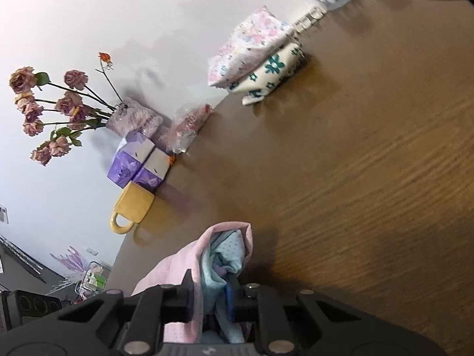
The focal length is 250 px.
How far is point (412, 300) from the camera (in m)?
0.084
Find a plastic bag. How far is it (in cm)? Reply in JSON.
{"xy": [189, 118], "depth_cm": 64.4}
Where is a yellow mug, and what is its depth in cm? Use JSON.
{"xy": [134, 202], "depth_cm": 61.4}
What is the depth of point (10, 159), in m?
1.083
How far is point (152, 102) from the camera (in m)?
0.745
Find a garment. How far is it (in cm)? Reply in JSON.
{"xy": [222, 258], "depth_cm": 14.5}
